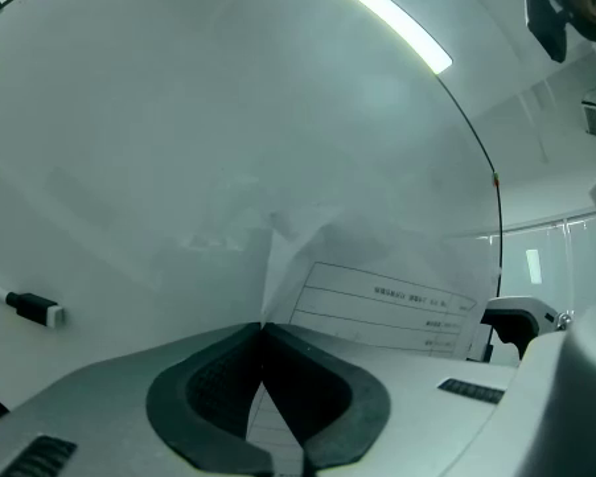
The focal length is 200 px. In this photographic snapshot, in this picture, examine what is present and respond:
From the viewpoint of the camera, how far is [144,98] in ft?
0.324

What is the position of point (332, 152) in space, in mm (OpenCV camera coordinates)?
(32, -75, 169)

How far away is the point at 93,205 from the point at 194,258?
0.245 ft

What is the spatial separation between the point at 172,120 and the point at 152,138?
19mm

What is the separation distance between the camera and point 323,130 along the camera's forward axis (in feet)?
0.555

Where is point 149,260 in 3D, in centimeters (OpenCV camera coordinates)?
(-8.7, 1.5, 9.8)

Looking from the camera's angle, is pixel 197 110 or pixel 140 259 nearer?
pixel 140 259

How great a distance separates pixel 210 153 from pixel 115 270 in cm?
9.8

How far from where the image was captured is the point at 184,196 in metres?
0.111

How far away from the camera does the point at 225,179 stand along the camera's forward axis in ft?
0.408

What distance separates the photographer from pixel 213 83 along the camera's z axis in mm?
125

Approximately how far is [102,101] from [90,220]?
0.093 meters

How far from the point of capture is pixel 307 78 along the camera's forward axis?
0.171m

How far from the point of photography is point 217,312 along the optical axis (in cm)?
11.5

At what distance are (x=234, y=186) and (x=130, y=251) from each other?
0.260 ft

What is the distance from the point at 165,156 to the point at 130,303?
0.097 metres

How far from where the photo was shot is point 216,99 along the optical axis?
0.125 m

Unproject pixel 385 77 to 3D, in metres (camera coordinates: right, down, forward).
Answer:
(0.127, -0.212, 0.220)

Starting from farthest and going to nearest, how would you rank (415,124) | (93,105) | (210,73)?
(415,124) → (210,73) → (93,105)

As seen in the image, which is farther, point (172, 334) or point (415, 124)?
point (415, 124)

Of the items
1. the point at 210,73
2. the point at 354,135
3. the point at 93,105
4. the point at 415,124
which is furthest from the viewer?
the point at 415,124

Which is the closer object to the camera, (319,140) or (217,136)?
(217,136)

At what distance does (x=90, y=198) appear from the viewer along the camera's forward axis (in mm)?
81
